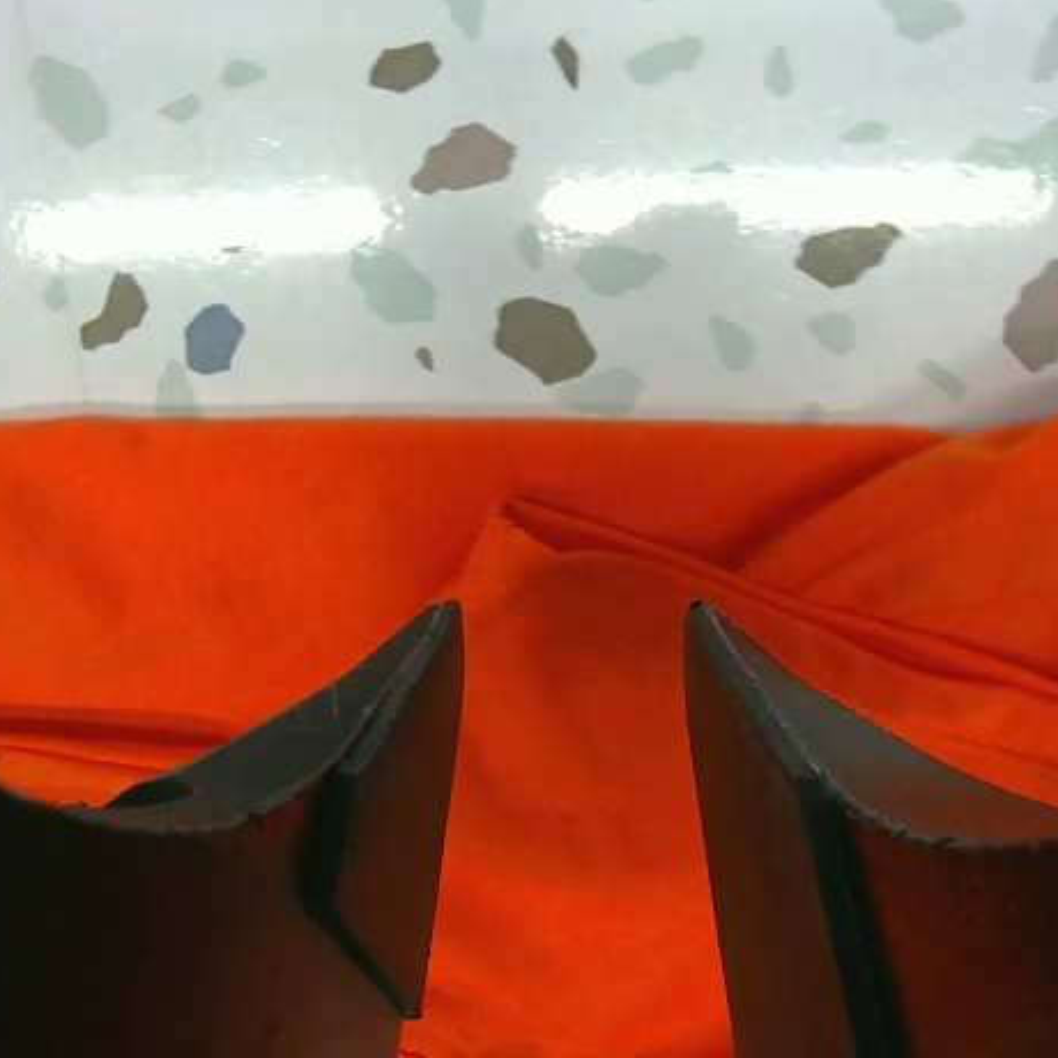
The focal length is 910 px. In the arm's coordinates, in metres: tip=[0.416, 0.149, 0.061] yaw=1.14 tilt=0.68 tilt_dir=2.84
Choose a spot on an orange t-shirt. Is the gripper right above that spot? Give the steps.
Orange t-shirt: pixel (67, 603)
Going straight down, the gripper lands at: (587, 582)
Error right in the image ≈ -0.116 m
Error up in the image ≈ -0.011 m
Image right, in the arm's axes = (cos(yaw), sin(yaw)) = (cos(1.14), sin(1.14)) = (0.418, 0.909)
Image up, in the arm's axes = (-sin(yaw), cos(yaw)) = (-0.909, 0.418)
Move = error right × image right + error up × image up = -0.116 × (0.418, 0.909) + (-0.011) × (-0.909, 0.418) = (-0.038, -0.110) m
Target = tip + move = (0.416, 0.149) + (-0.038, -0.110) = (0.378, 0.039) m
Distance to move = √((-0.038)² + (-0.110)²) = 0.116 m
Lined up (within 0.02 m)? 0.116 ≥ 0.02, so no
